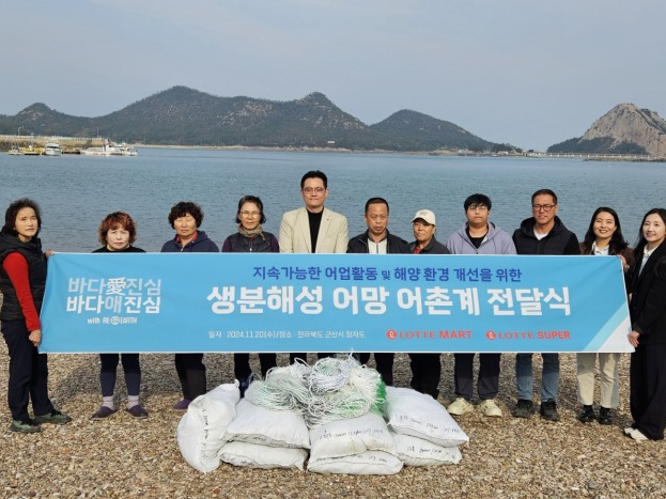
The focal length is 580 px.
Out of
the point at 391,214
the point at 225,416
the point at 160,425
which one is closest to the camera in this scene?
the point at 225,416

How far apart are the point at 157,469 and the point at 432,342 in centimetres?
272

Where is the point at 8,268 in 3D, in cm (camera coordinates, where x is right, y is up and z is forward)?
(-289, -17, 517)

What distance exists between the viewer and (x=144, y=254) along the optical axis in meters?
5.66

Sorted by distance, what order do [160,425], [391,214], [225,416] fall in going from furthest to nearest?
[391,214] → [160,425] → [225,416]

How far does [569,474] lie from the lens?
4944mm

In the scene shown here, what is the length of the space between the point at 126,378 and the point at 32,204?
1.99 m

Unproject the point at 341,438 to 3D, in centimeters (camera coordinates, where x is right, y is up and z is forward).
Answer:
(7, -155, 473)

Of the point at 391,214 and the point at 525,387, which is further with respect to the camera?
the point at 391,214

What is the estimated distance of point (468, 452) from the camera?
534cm

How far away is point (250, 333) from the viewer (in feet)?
18.1

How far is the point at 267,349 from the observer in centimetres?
551

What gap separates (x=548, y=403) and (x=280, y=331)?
2979 mm

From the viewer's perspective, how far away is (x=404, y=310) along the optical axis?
18.4 ft

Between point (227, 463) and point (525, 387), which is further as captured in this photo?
point (525, 387)

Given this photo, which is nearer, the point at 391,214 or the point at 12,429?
the point at 12,429

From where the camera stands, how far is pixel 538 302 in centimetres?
572

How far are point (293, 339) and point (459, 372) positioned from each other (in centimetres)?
190

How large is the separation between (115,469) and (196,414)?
0.85 metres

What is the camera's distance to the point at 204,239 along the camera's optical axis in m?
5.93

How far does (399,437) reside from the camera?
196 inches

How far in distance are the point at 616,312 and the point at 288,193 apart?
4373 cm

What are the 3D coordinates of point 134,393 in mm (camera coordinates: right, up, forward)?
(-2064, -1499, 6029)
